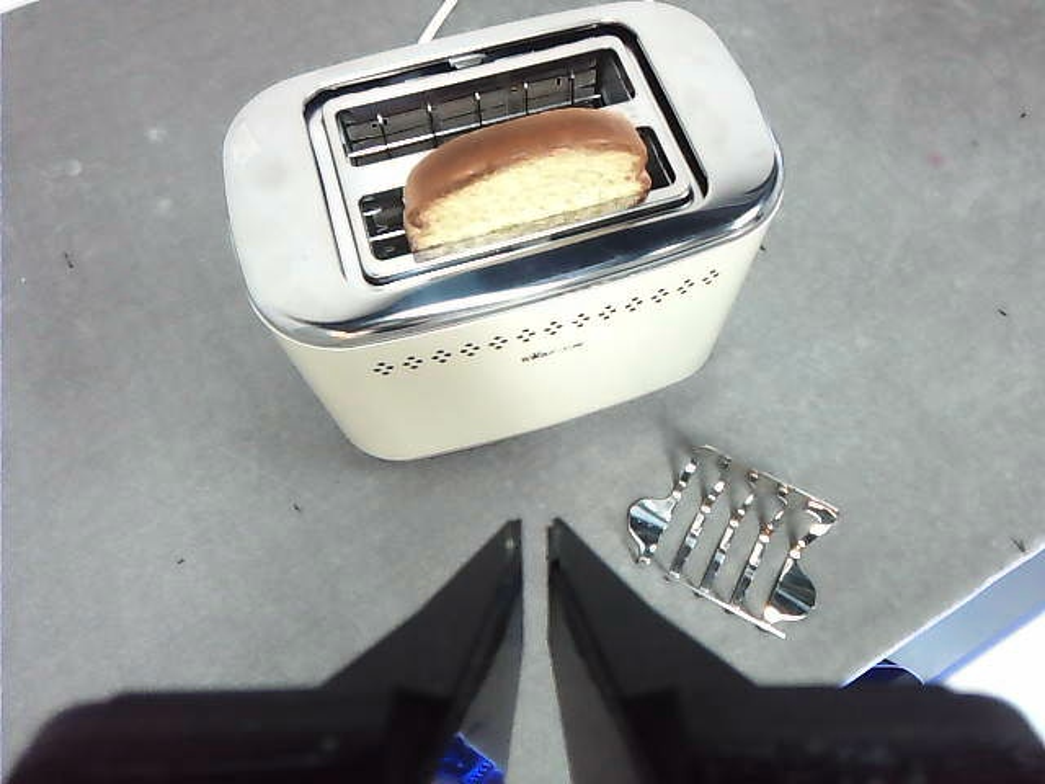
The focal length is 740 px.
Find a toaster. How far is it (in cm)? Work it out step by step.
Location: (484, 342)
Opposite edges: (251, 293), (781, 160)
Size in the image = √((781 − 251)² + (293 − 160)²) = 546 px
Actual size ≈ 23.8 cm
Distance from the camera = focal length × actual size / size in the image = 740 × 23.8 / 546 = 32.3 cm
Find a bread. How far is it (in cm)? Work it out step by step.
Location: (524, 175)
Opposite edges: (405, 203), (644, 146)
Size in the image = √((644 − 405)² + (203 − 146)²) = 246 px
Actual size ≈ 9.9 cm
Distance from the camera = focal length × actual size / size in the image = 740 × 9.9 / 246 = 29.8 cm
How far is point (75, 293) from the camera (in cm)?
52.7
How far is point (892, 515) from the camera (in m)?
0.452
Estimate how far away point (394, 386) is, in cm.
34.4
